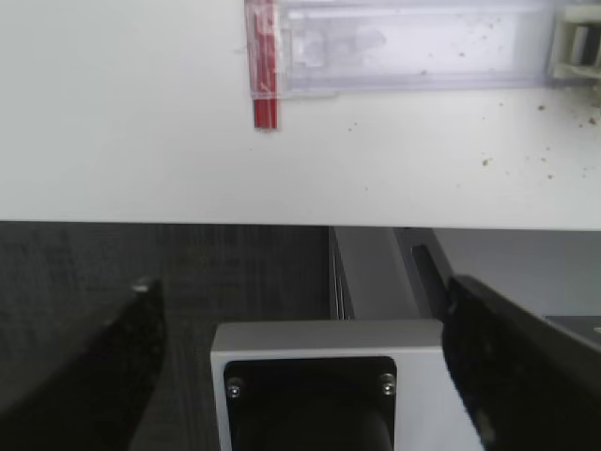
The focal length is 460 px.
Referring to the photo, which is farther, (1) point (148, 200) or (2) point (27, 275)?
(2) point (27, 275)

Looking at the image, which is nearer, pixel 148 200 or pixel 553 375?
pixel 553 375

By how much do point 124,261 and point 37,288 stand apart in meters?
0.244

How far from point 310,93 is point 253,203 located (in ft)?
0.194

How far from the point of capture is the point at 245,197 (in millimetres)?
221

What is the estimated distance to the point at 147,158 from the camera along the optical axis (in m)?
0.216

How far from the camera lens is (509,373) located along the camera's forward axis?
0.088 meters

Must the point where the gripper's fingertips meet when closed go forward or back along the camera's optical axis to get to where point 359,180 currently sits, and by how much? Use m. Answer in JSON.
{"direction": "forward", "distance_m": 0.093}

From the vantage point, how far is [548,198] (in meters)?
0.213

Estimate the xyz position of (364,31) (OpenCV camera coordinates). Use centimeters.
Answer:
(2.6, -7.1, 18.9)

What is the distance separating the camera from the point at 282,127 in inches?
8.14

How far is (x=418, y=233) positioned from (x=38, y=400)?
208mm

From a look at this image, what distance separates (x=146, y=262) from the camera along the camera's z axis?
1.061m

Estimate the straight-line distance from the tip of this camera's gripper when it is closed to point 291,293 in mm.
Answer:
962

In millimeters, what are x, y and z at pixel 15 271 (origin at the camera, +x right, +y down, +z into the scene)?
(-677, 158, 1099)

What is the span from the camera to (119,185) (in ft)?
0.730

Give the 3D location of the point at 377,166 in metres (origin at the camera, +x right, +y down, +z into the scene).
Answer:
(0.035, -0.017, 0.211)

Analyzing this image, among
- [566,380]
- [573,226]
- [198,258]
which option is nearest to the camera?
[566,380]

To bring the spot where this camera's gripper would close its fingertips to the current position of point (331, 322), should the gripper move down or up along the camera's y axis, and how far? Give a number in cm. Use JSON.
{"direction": "down", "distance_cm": 3.3}

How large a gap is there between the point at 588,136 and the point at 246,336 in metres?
0.182

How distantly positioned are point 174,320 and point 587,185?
105.7 cm

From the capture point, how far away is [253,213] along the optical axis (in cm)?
22.4

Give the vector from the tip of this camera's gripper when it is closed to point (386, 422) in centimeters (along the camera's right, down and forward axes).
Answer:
(3.5, 6.4, 7.4)

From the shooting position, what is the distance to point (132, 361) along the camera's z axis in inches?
3.98

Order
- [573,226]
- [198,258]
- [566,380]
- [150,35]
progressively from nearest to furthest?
[566,380], [150,35], [573,226], [198,258]

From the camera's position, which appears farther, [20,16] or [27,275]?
[27,275]

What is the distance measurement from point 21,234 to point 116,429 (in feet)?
3.701
